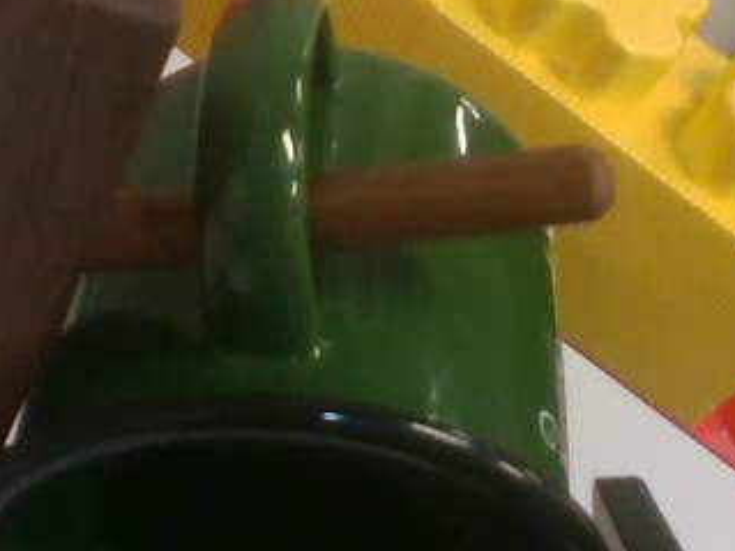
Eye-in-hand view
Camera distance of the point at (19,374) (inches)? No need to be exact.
It's roughly 7 in from the lens.

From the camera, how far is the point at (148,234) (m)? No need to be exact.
The camera is 0.16 m from the point at (148,234).

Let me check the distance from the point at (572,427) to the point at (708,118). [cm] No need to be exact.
It's about 36 cm.

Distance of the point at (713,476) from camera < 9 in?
nope

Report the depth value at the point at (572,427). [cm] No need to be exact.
55 cm or so.

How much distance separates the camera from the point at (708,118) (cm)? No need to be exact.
Approximately 85 cm.

